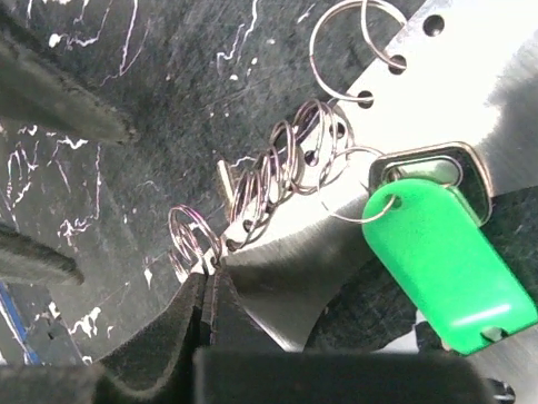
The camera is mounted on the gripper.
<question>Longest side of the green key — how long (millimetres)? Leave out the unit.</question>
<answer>40</answer>
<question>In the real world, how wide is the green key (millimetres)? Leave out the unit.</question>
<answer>22</answer>
